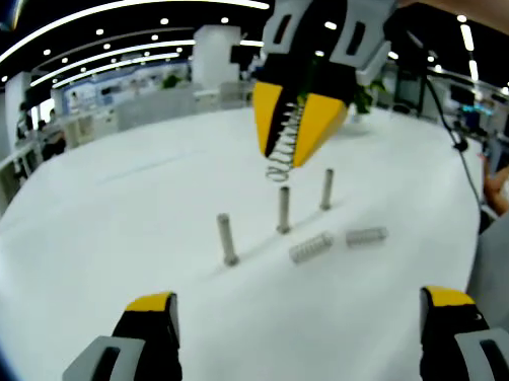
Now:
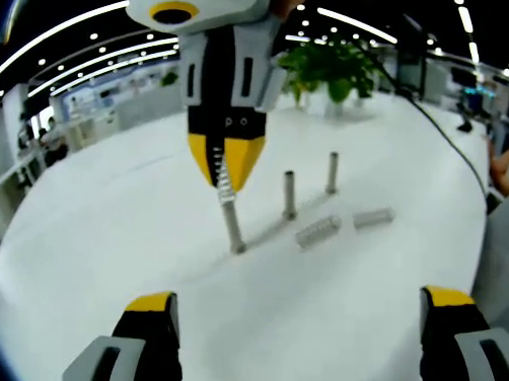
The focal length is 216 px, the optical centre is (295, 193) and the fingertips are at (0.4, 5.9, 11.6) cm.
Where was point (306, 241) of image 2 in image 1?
[299, 256]
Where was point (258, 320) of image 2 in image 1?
[249, 332]
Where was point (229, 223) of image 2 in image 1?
[223, 235]
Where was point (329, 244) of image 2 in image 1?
[321, 260]
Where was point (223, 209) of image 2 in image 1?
[218, 221]
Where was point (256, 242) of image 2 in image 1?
[248, 255]
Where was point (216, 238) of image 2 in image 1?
[209, 250]
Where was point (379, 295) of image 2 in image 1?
[370, 311]
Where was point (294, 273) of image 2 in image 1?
[286, 287]
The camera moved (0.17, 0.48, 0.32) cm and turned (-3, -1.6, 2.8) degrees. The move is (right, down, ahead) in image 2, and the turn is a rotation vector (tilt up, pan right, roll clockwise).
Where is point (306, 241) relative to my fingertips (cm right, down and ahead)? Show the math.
Match in image 1: (299, 256)
Lens distortion: small
Without the rotation = (299, 256) rotated by (3, 1.6, -2.8) degrees = (308, 244)
Shift in y = 244 - 241 = 3 px, too small to triangulate
Depth by eye ≈ 22.0 cm
Right of the camera = (x - centre x) · depth / focal length = (306 - 295) · 22.0 / 216 = 1.1 cm
Down from the camera = (y - centre y) · depth / focal length = (241 - 193) · 22.0 / 216 = 4.9 cm
Offset = (right, down, depth) - fingertips = (1.1, 4.9, 22.0) - (0.4, 5.9, 11.6) = (0.7, -1.0, 10.4) cm
Would the fingertips close on that exact spot? no
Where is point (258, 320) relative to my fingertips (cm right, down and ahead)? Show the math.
Match in image 1: (249, 332)
Lens distortion: too large to triangulate
Depth by eye ≈ 14.6 cm
Right of the camera ≈ -2.9 cm
Down from the camera ≈ 10.0 cm
Offset = (right, down, depth) - fingertips = (-2.9, 10.0, 14.6) - (0.4, 5.9, 11.6) = (-3.3, 4.1, 3.0) cm
Would the fingertips close on that exact spot? no
